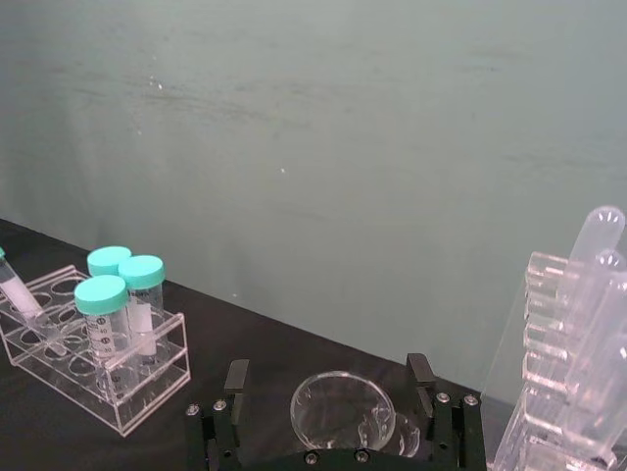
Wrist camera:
Taking depth into account, pixel (306, 21) and pixel (58, 449) are 26.3 inches apart.
As far as I can tell, pixel (311, 182) is 30.3 inches from the camera.
The scene depth at pixel (288, 206) is 32.2 inches.
The depth gap between pixel (58, 449) and the farther pixel (306, 21) is 14.3 inches.
